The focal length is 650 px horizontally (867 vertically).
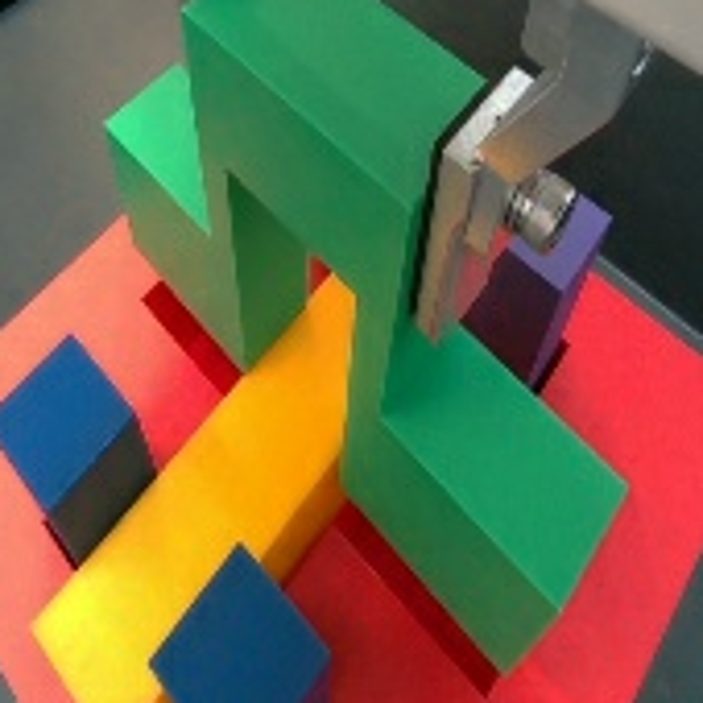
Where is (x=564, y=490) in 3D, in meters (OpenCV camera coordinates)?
(0.048, 0.024, 0.153)

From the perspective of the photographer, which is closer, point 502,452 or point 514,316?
point 502,452

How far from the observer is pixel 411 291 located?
132 mm

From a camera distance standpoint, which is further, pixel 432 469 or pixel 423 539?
pixel 423 539

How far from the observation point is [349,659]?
20.3 centimetres

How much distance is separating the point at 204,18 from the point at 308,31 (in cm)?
2.2

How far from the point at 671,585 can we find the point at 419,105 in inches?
6.37

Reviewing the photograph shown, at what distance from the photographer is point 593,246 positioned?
20.4cm

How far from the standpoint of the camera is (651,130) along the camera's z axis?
0.976ft

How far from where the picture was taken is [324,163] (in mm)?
122

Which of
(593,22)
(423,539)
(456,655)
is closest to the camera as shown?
(593,22)

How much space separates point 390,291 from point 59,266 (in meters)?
0.254

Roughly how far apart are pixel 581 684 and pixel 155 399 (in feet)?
0.520

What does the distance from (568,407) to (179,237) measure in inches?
5.79

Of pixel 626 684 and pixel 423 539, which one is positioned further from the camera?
pixel 626 684

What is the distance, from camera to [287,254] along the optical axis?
0.641 ft

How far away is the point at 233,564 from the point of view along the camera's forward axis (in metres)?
0.156

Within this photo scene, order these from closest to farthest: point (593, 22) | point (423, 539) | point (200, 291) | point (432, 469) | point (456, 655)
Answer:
point (593, 22), point (432, 469), point (423, 539), point (200, 291), point (456, 655)

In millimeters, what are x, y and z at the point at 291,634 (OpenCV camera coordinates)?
(-14, 49, 151)

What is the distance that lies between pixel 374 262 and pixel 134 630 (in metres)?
0.107

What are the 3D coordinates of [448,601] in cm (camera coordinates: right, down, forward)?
(2.6, 5.2, 18.2)

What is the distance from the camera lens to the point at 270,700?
14.5 cm

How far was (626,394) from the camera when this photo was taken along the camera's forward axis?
248mm
